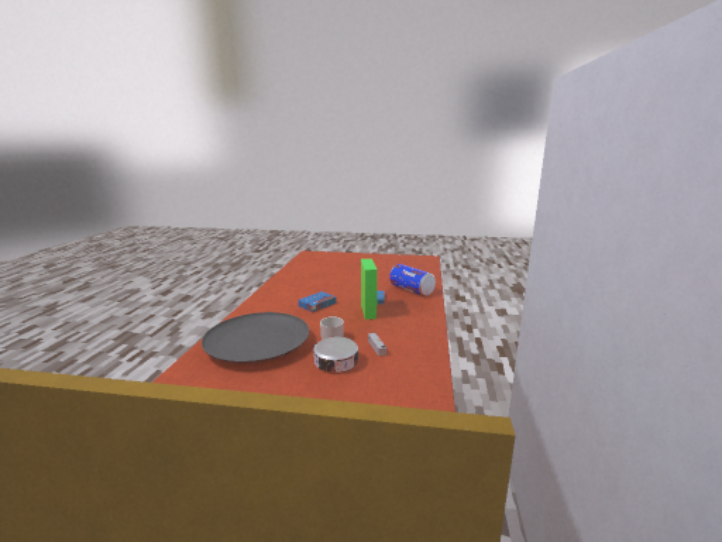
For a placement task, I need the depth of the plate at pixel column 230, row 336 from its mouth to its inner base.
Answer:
2 centimeters
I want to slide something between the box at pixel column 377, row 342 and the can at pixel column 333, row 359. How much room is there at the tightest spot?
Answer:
4 centimeters
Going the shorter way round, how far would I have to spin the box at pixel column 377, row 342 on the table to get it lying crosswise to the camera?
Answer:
72°
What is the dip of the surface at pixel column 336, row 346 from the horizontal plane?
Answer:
0°
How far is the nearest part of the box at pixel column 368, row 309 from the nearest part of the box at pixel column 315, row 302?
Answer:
7 centimeters
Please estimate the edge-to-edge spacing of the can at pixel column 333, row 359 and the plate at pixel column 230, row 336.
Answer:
3 centimeters
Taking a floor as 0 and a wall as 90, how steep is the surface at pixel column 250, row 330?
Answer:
2°
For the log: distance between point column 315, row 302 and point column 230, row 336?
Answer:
23 centimeters
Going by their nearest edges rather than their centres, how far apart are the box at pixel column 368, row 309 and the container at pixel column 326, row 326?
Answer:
9 centimeters
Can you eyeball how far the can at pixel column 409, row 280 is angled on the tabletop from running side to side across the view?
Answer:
49°
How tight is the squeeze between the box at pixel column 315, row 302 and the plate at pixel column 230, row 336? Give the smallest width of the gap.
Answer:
8 centimeters
